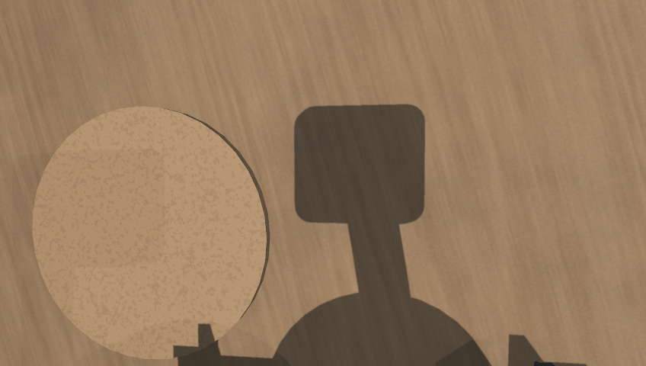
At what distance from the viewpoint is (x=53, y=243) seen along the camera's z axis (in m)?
0.159

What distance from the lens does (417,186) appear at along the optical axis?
0.140 meters

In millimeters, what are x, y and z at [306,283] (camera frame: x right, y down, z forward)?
(-5, 34, 148)

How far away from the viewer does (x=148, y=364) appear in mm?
160

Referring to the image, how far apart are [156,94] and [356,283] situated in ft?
0.308

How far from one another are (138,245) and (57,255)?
0.106 ft

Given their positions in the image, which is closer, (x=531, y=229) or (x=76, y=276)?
(x=531, y=229)

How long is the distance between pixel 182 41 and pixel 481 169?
10.7 centimetres

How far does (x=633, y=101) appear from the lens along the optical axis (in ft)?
0.419

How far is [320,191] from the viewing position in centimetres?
14.5

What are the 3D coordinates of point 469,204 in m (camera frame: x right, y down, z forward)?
(0.046, 0.007, 0.137)

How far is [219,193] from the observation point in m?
0.147

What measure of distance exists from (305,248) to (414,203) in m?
0.038

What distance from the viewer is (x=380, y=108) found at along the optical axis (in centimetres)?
14.0

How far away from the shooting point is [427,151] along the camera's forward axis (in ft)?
0.454

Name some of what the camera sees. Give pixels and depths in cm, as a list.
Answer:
- coaster (151, 232): 15.2 cm

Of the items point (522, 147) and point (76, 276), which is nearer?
point (522, 147)
